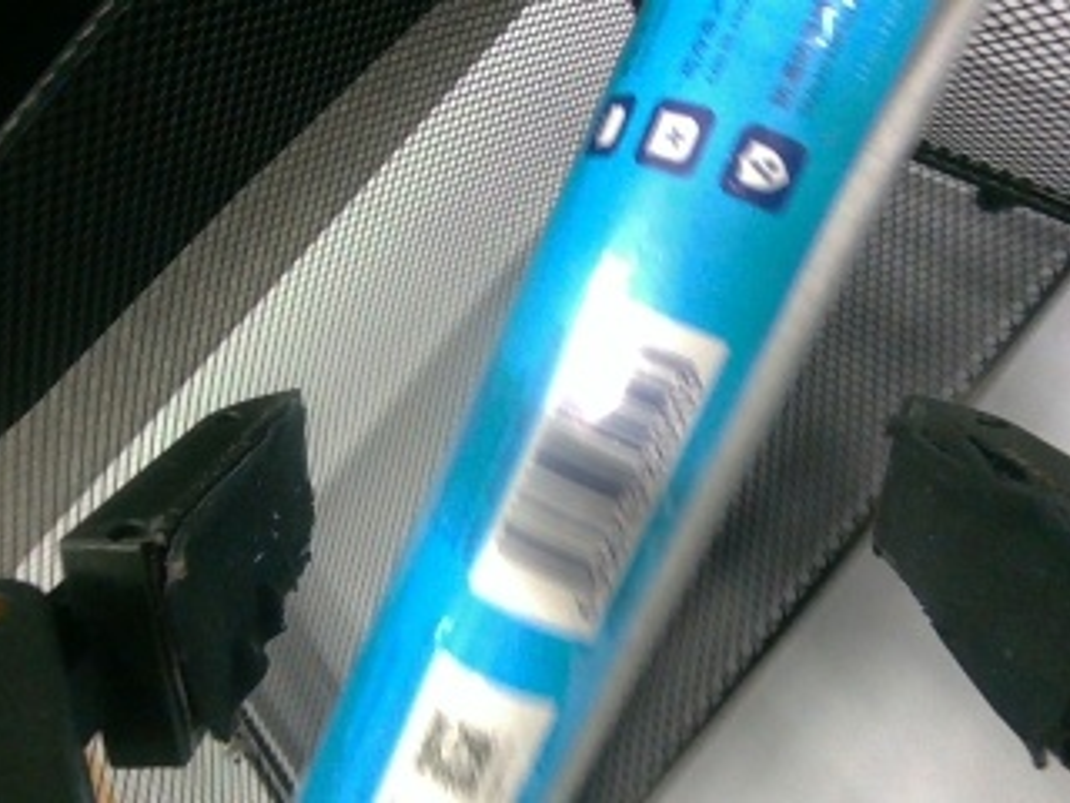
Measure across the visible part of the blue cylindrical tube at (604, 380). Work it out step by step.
True size ~ 5.2 cm
Edges: (506, 333), (750, 452)
Apparent size = sqrt((750 - 506)**2 + (452 - 333)**2) = 271 px
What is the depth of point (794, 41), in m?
0.120
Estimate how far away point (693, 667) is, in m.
0.208
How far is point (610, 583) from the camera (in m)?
0.135
